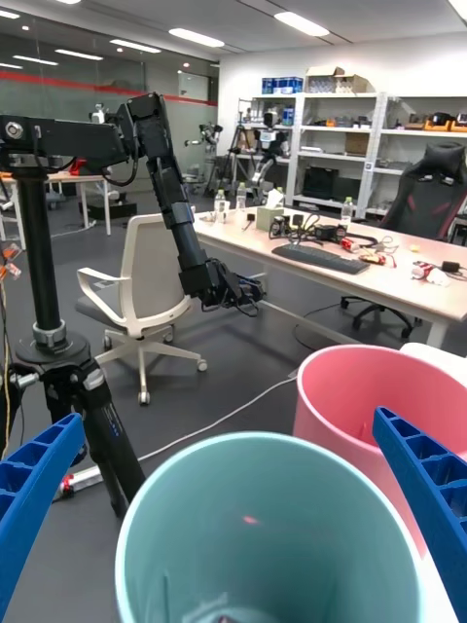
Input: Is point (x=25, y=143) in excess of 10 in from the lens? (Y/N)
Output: Y.
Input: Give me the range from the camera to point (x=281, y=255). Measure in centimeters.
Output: 179.8 cm.
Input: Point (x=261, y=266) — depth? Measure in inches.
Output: 152.3 in.
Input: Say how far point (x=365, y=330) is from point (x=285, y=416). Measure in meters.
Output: 1.254 m.
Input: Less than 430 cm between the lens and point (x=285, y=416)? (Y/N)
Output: Y.
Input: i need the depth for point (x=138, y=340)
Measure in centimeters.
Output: 216.9 cm.
